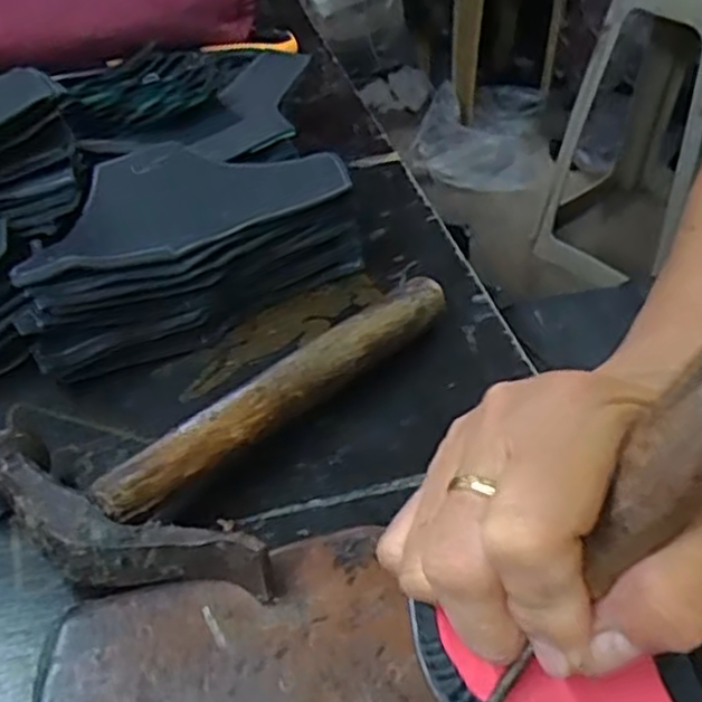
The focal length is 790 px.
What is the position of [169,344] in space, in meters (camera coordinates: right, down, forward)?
(-0.077, -0.003, 0.338)

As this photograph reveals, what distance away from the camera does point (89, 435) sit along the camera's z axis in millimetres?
313

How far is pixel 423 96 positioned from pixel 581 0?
0.441 metres

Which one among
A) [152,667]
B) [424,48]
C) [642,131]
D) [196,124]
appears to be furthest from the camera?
[424,48]

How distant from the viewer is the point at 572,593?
18.0 cm

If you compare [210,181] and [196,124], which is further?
[196,124]

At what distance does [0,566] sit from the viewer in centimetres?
27.2

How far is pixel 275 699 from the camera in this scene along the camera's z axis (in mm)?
217

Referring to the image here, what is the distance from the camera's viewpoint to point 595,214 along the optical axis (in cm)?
157.5

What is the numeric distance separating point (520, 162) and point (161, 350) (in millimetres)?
1579

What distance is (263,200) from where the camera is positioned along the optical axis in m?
0.354

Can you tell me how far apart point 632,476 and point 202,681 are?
5.06 inches

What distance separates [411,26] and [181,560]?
5.735ft

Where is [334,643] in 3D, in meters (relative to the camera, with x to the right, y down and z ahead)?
(-0.005, 0.084, 0.227)

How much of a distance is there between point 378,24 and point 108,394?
1.762 meters

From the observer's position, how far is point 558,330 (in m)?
0.681

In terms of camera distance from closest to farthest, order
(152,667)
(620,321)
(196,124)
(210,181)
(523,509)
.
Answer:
1. (523,509)
2. (152,667)
3. (210,181)
4. (196,124)
5. (620,321)

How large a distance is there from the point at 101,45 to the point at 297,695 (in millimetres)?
448

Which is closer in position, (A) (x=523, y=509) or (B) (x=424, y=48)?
(A) (x=523, y=509)

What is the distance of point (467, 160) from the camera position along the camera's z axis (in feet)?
5.761

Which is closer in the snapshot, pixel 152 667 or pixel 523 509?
pixel 523 509

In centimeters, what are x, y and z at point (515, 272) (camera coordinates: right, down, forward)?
(31.3, -14.9, 150.4)

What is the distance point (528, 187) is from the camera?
1.659 metres
